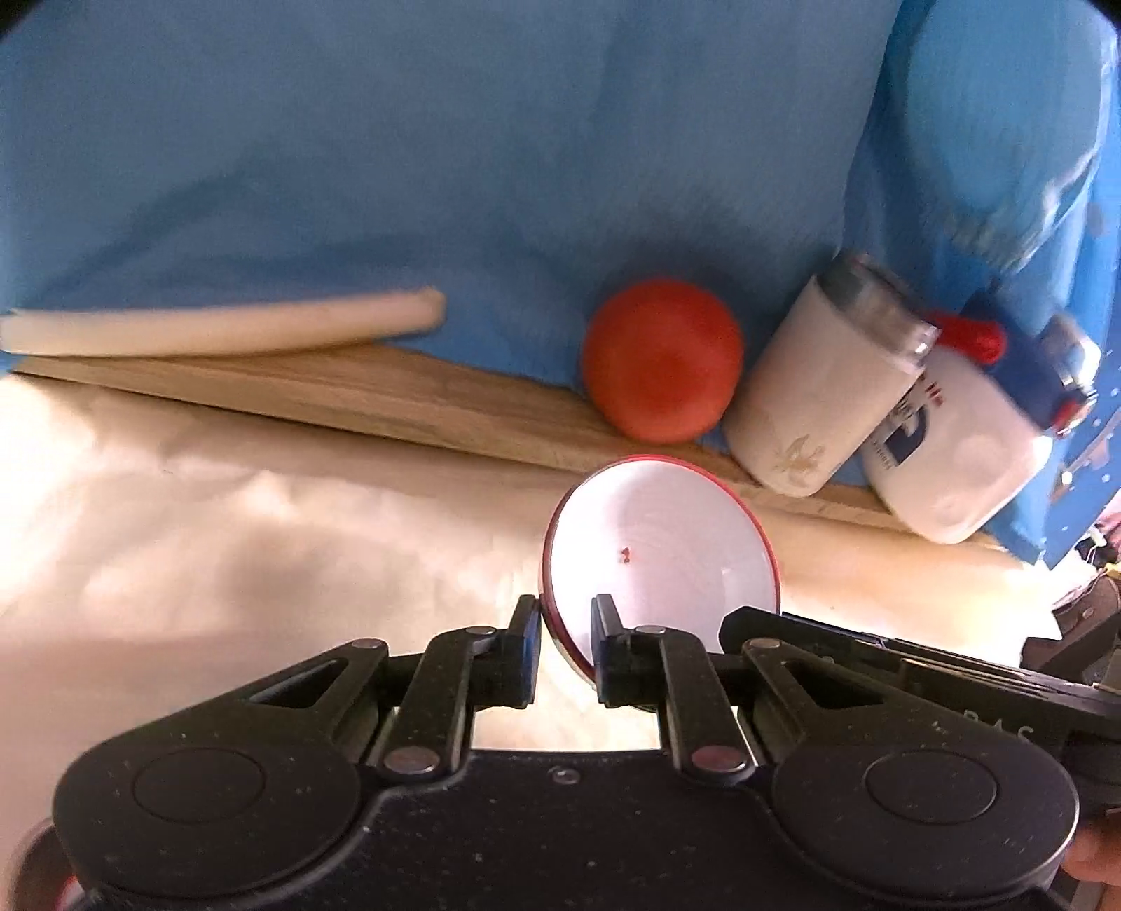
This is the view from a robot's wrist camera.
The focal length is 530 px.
1. Which half of a non-mirrored copy of this photo contains the red cap seen at column 972, row 339, left or right? Answer in JSON.
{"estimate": "right"}
2. To set a sponge in the same half of the image as the red cap seen at column 972, row 339, should the robot put it in the right or left half? Answer in JSON.
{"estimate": "right"}
